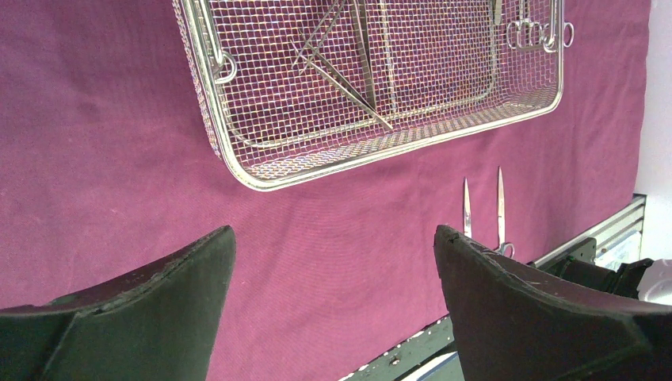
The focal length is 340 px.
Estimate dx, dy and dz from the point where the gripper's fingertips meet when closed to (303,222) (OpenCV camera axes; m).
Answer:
(-0.028, 0.009, 0.143)

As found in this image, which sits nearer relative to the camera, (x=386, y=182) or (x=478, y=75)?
(x=386, y=182)

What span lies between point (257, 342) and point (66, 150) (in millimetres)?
199

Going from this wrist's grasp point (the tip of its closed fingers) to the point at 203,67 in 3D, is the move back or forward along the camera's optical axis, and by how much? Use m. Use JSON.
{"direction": "forward", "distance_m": 0.024}

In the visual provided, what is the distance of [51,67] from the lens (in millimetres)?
194

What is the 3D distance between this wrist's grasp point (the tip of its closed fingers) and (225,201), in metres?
0.135

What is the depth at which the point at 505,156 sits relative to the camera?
0.423 metres

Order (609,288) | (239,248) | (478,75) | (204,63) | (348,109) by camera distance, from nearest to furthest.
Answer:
1. (204,63)
2. (239,248)
3. (348,109)
4. (478,75)
5. (609,288)

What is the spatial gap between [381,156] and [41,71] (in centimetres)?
21.0

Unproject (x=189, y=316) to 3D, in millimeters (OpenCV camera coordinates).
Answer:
(-45, 38, 103)

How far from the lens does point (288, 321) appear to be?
0.299 metres

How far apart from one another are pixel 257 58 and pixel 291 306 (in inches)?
8.10

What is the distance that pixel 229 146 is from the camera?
185 millimetres

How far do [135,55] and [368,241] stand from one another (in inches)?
9.41

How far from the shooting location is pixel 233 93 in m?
0.244

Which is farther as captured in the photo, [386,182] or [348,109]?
[386,182]

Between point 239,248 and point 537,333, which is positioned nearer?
point 537,333

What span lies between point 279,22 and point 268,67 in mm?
35

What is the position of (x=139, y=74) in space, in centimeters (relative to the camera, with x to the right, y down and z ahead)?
(-12.7, -7.5, 21.5)

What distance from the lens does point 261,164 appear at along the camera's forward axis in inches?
10.20

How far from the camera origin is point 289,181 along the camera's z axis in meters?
0.206

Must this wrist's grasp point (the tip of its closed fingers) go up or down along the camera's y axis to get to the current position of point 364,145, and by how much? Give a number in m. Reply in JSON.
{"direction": "up", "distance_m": 0.054}

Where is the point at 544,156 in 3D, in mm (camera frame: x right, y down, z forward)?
(285, -48, 467)

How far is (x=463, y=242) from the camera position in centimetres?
11.8

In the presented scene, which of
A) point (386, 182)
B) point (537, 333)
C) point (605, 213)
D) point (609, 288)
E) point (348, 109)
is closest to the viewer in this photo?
point (537, 333)

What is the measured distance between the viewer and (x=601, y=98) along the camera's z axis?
52.3 centimetres
